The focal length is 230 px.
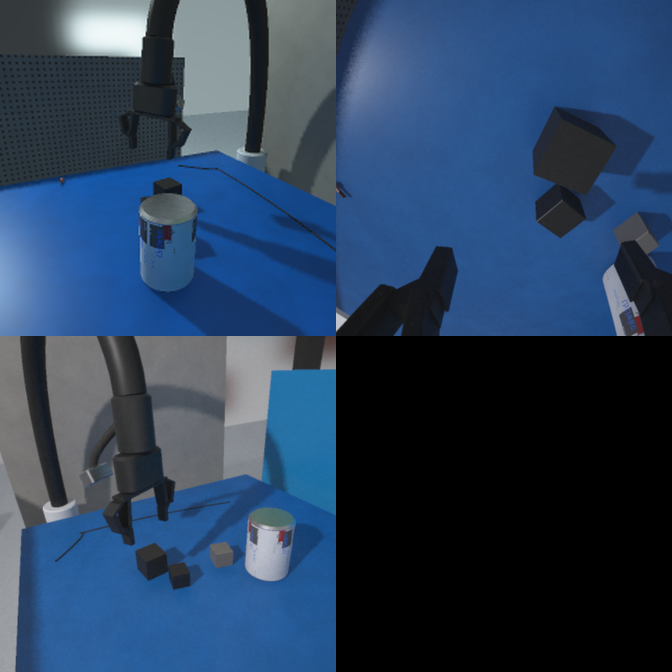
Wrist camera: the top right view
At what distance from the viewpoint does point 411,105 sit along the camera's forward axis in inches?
7.26

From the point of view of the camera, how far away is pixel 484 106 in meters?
0.180

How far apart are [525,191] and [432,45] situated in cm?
15.1

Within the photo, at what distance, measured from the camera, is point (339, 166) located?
0.728 feet

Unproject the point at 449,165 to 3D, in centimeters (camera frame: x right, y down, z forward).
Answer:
(-5.0, -0.3, 20.7)

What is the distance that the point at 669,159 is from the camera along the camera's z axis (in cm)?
18.2

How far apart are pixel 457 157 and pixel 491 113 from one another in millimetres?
51

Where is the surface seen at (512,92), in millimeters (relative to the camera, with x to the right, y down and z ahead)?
(6, -59, 173)

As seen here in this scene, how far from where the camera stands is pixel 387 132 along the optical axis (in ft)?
0.648

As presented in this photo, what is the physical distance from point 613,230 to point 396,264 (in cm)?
29.3

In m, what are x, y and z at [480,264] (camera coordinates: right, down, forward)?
(-0.031, 0.119, 0.265)

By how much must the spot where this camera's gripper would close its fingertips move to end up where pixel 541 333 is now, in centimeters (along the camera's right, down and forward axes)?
(4.7, 26.8, 25.1)

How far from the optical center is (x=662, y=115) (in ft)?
0.540

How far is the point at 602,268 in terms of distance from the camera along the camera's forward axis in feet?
0.835

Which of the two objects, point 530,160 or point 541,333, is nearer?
point 530,160

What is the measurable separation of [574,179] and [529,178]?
0.057 m

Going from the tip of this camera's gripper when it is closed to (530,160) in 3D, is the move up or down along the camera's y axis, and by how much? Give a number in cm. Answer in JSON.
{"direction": "up", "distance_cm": 5.0}

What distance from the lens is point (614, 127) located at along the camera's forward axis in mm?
176

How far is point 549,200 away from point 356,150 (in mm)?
203

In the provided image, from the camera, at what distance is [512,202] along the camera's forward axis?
0.219 meters

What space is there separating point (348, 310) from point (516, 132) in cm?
64.0
